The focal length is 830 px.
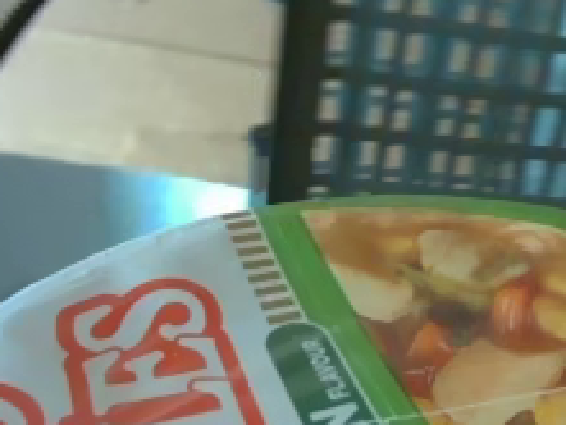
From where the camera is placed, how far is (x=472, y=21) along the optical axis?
0.488 m

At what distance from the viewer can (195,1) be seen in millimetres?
882

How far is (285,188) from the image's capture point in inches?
21.27

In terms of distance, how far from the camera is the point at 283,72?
503 millimetres

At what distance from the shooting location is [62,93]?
91.9cm

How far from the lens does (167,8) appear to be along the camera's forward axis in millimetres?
885

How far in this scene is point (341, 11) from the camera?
48.5cm

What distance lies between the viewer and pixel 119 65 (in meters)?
0.907

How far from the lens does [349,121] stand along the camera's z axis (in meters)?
0.519
